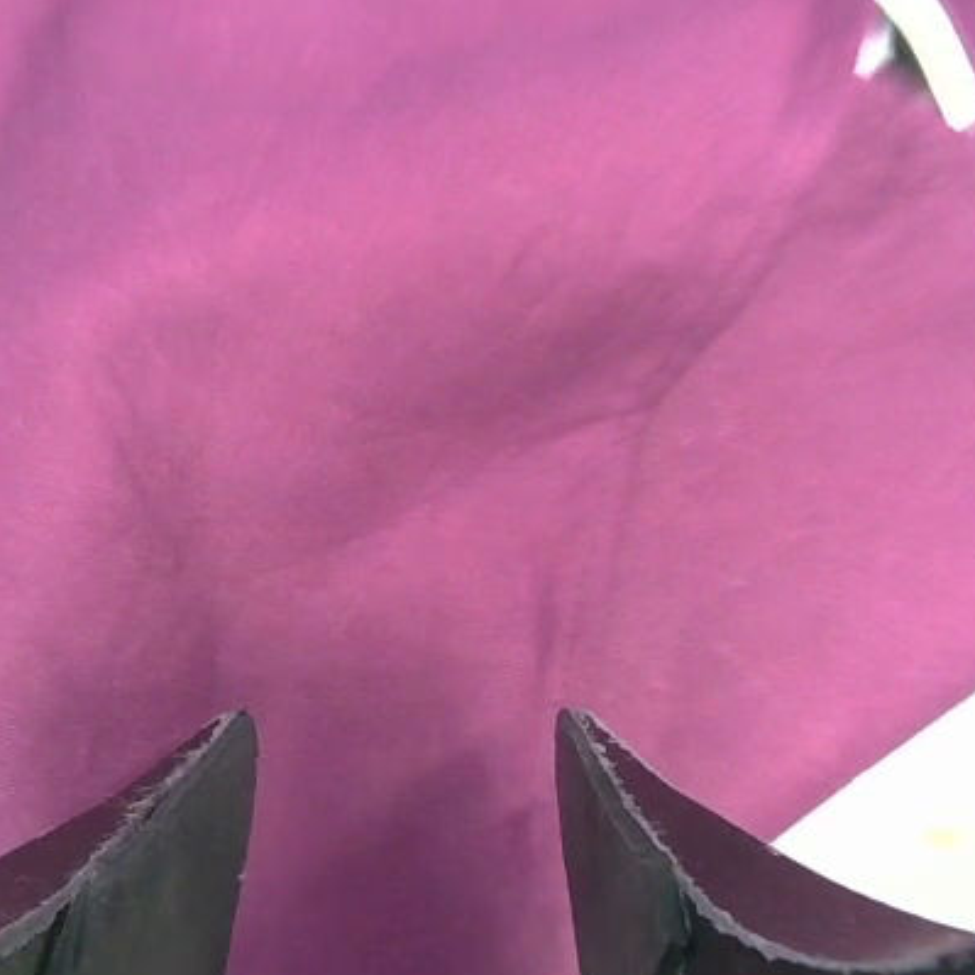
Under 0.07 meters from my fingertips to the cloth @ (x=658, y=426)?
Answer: no
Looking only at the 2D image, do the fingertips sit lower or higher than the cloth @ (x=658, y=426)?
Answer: lower
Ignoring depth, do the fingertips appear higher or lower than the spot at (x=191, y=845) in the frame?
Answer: higher
